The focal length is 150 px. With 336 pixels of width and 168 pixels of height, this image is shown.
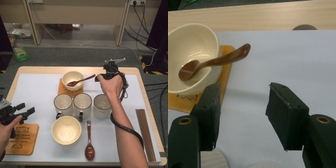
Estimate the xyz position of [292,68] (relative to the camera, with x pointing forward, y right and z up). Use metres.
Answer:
(0.257, 0.064, 0.026)

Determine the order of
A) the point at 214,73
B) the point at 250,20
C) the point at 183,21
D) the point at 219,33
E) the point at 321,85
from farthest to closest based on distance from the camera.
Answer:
the point at 183,21, the point at 250,20, the point at 219,33, the point at 321,85, the point at 214,73

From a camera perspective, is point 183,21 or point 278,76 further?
point 183,21

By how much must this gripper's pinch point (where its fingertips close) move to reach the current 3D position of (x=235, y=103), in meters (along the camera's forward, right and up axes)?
(0.140, -0.021, -0.024)

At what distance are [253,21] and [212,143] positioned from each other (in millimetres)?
309

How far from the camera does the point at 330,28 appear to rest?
295mm

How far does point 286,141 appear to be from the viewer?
3.24 inches

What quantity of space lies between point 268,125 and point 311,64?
0.119m

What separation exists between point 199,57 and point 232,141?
159mm

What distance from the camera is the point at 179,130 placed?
5.8 centimetres

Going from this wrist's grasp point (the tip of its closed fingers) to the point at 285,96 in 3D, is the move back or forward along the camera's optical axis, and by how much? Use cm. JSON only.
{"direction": "back", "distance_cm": 2.3}

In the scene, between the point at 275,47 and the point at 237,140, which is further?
the point at 275,47

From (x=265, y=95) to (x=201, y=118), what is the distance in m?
0.186

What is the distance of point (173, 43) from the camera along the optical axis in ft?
0.827

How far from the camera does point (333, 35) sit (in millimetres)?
265

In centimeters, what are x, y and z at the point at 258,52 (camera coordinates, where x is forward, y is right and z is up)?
(27.9, 1.1, 5.6)

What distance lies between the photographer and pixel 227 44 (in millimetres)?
299

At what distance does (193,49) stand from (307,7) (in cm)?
24.1

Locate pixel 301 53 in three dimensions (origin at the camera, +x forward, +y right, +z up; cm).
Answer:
(26.4, 8.0, 5.0)

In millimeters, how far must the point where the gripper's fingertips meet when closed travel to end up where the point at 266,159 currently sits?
145

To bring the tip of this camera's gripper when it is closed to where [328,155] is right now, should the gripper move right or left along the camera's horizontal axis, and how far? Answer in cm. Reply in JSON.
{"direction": "right", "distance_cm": 3.3}

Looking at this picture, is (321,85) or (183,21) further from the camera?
(183,21)

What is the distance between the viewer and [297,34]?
277 mm

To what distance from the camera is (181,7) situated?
135.4 centimetres

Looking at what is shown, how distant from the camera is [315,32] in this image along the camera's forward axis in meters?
0.273

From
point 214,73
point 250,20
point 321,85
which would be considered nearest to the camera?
point 214,73

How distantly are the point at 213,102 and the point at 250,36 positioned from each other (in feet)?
0.798
